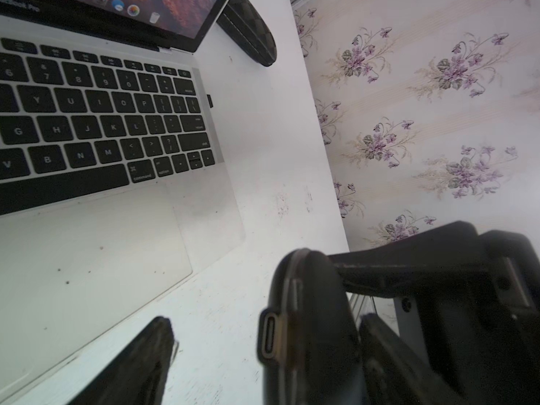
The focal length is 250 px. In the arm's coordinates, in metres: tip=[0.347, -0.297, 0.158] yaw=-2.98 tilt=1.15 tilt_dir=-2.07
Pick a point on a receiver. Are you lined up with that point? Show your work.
Receiver: pixel (209, 101)
Spot straight below the gripper: (105, 304)
Offset right in the image ≈ 0.073 m
Offset up in the image ≈ 0.205 m
Image right, in the arm's axes = (cos(yaw), sin(yaw)) = (cos(-2.98), sin(-2.98)) = (-0.987, -0.161)
Image up, in the arm's axes = (-sin(yaw), cos(yaw)) = (0.161, -0.987)
Move = offset right · image right + offset up · image up = 0.073 · (-0.987, -0.161) + 0.205 · (0.161, -0.987) = (-0.039, -0.214) m
Target = tip + move = (0.347, -0.297) + (-0.039, -0.214) = (0.308, -0.511) m
Distance to move = √((-0.039)² + (-0.214)²) = 0.218 m
Lined up (within 0.02 m)? 0.218 ≥ 0.02, so no
